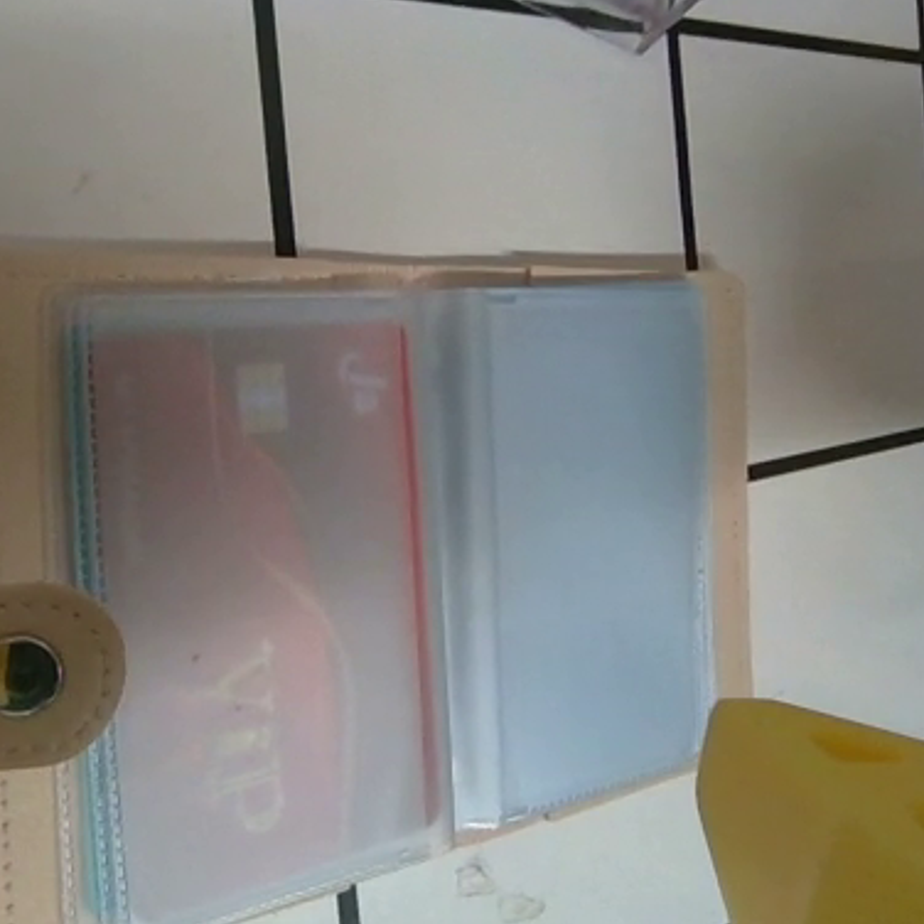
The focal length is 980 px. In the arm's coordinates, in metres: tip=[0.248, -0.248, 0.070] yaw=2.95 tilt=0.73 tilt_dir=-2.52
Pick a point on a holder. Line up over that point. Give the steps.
Holder: at (6, 409)
Spot straight below the gripper: (130, 638)
Error right in the picture: about -0.018 m
Error up in the picture: about 0.033 m
Picture right, in the arm's axes = (cos(yaw), sin(yaw)) = (cos(2.95), sin(2.95)) = (-0.982, 0.190)
Picture up, in the arm's axes = (-sin(yaw), cos(yaw)) = (-0.190, -0.982)
Move = error right * picture right + error up * picture up = -0.018 * (-0.982, 0.190) + 0.033 * (-0.190, -0.982) = (0.011, -0.036) m
Goal = tip + move = (0.248, -0.248) + (0.011, -0.036) = (0.259, -0.284) m
Distance to move = sqrt(0.011^2 + (-0.036)^2) = 0.038 m
Lined up already (within 0.02 m)? 0.038 >= 0.02, so no
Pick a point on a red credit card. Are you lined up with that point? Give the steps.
Red credit card: at (251, 605)
Spot straight below the gripper: (130, 638)
Error right in the picture: about 0.019 m
Error up in the picture: about 0.004 m
Picture right, in the arm's axes = (cos(yaw), sin(yaw)) = (cos(2.95), sin(2.95)) = (-0.982, 0.190)
Picture up, in the arm's axes = (-sin(yaw), cos(yaw)) = (-0.190, -0.982)
Move = error right * picture right + error up * picture up = 0.019 * (-0.982, 0.190) + 0.004 * (-0.190, -0.982) = (-0.019, 0.000) m
Goal = tip + move = (0.248, -0.248) + (-0.019, 0.000) = (0.229, -0.248) m
Distance to move = sqrt((-0.019)^2 + 0.000^2) = 0.019 m
Lined up (within 0.02 m)? 0.019 < 0.02, so yes
